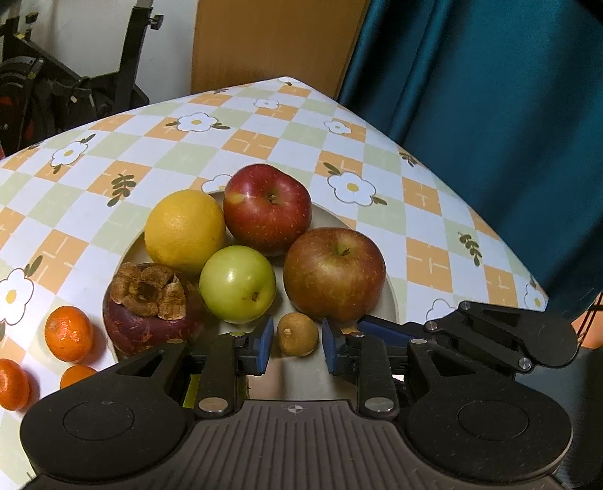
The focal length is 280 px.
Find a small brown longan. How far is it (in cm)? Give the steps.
Pixel: (297, 334)
Edge pixels: (295, 356), (299, 312)
Apparent size = √((299 − 295)² + (356 − 312)²) = 44 px
Actual size ≈ 2.7 cm
Depth = focal length × actual size / apparent size = 280 × 2.7 / 44 = 17.2 cm
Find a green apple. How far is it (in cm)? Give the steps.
Pixel: (237, 285)
Edge pixels: (209, 259), (267, 310)
Apparent size = √((267 − 209)² + (310 − 259)²) = 77 px
Actual size ≈ 4.5 cm
Depth = focal length × actual size / apparent size = 280 × 4.5 / 77 = 16.4 cm
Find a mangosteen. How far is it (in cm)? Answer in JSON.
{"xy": [151, 309], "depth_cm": 11.7}
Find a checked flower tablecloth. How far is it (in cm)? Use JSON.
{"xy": [264, 143], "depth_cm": 31.5}
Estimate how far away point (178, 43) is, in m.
0.779
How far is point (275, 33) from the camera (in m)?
0.403
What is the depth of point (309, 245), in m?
0.162
